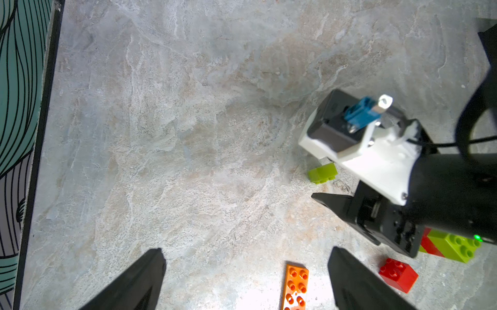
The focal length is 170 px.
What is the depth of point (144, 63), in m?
0.31
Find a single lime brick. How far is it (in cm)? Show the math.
Pixel: (322, 172)
Endpoints: (309, 179), (336, 169)
Apparent size = sqrt((336 - 309)^2 + (179 - 169)^2) = 29 px
Physical size: about 4.4 cm
Distance = focal length * physical size / apparent size = 170 * 4.4 / 29 = 25.8 cm
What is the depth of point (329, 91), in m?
0.34
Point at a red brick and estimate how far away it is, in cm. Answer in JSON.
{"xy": [399, 273], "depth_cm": 25.2}
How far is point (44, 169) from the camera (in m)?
0.27
